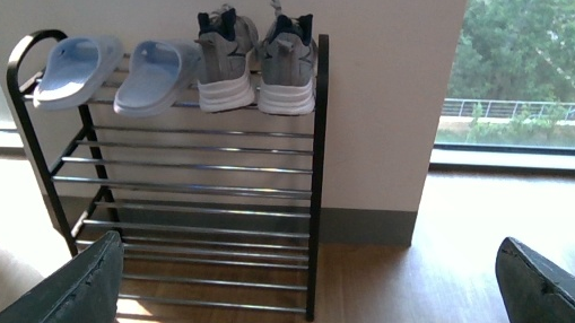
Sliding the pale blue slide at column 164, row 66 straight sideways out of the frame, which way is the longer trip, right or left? right
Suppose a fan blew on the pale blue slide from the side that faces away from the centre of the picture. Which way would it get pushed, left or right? right
